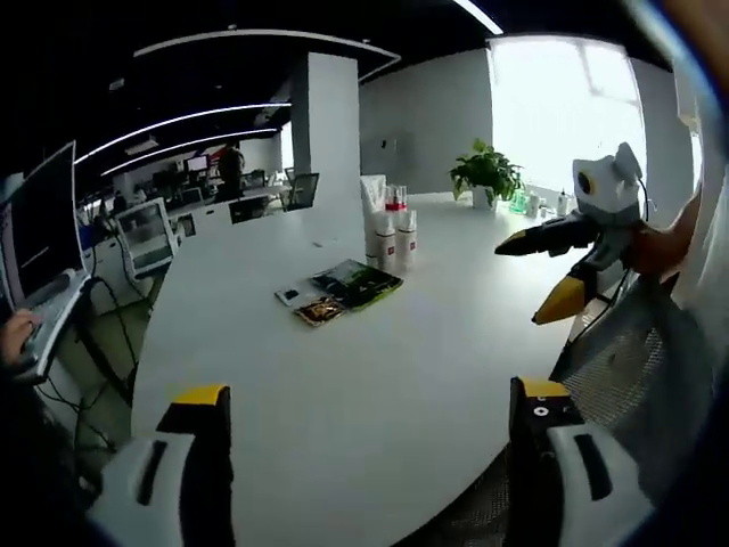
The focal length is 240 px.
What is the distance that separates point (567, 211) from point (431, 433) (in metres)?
1.71

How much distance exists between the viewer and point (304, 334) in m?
0.31

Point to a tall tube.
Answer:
(371,197)

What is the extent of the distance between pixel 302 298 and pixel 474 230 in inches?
23.76

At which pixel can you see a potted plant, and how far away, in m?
(486, 173), 0.966 m

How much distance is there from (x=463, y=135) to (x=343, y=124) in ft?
4.87

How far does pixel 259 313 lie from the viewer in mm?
349

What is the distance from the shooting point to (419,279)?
43.8 centimetres

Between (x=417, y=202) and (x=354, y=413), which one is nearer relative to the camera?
(x=354, y=413)

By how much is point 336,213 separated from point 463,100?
8.047ft

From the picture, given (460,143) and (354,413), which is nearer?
(354,413)

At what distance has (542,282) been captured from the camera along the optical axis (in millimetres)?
409

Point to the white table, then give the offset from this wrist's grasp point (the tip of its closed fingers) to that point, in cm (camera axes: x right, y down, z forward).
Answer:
(342,376), offset (-2.7, 6.1, 11.9)

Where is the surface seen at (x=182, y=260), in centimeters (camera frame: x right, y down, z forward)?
(-58.2, -4.2, 58.5)

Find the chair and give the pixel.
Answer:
(638, 376)

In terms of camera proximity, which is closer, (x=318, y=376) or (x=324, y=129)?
(x=318, y=376)

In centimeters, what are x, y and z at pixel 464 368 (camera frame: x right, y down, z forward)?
(10.8, 10.7, 24.3)

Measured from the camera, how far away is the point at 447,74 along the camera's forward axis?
2103 millimetres

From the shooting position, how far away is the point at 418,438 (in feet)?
0.57

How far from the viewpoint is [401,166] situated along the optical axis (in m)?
3.10

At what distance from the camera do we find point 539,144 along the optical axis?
5.577 feet
